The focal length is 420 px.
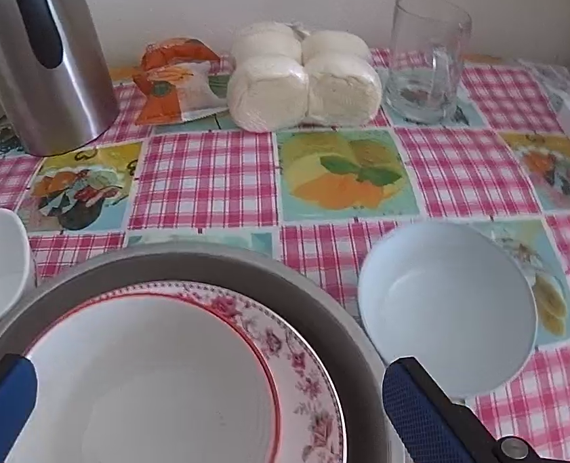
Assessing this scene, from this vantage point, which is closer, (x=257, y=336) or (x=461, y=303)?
(x=257, y=336)

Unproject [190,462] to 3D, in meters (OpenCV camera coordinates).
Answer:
(-0.043, 0.117, 0.183)

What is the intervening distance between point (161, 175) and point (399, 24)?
0.890 ft

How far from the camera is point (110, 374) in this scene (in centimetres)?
19.7

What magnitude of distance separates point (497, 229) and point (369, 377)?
0.675 feet

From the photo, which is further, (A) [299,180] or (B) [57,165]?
(B) [57,165]

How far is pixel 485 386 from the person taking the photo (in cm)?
19.1

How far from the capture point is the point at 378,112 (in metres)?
0.422

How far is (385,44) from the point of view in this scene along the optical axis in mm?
546

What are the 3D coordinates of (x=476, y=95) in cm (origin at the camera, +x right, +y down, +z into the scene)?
(23.9, -16.0, 45.0)

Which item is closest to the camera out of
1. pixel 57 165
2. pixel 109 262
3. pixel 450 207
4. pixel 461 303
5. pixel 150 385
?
pixel 150 385

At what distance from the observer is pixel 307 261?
301mm

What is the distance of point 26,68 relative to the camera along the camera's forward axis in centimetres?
31.3

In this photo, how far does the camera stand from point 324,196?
33.9 cm

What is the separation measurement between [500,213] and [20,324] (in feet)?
1.210

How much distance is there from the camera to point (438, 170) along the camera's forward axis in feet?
1.175

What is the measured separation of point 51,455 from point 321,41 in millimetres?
404

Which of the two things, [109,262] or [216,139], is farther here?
[216,139]

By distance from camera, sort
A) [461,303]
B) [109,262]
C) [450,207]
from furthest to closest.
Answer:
[450,207], [461,303], [109,262]

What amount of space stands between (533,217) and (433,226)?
0.150 meters

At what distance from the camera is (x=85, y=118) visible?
382 mm

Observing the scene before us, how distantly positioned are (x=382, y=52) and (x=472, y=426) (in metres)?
0.525

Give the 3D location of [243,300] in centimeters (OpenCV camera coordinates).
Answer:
(-2.1, 3.6, 21.2)
